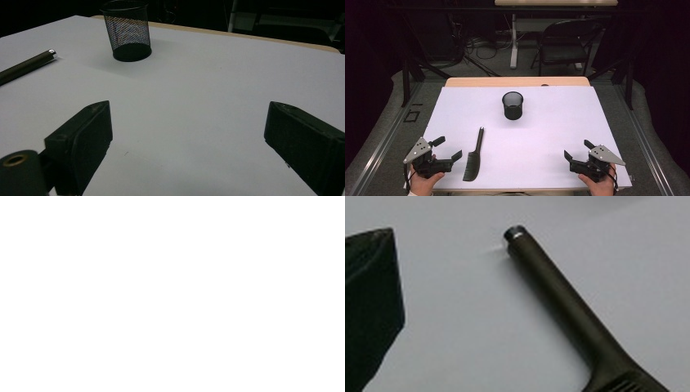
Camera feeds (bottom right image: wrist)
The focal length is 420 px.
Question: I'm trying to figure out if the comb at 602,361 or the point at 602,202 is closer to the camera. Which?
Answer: The comb at 602,361.

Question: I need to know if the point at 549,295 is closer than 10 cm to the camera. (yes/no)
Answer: No.

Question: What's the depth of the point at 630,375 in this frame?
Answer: 20.3 cm.

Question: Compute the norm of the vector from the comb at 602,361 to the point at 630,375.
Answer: 1.5 cm.

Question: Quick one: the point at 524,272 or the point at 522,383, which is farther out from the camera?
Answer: The point at 524,272.

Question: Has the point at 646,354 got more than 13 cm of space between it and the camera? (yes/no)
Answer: Yes.

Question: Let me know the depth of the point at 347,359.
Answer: 7.8 cm.

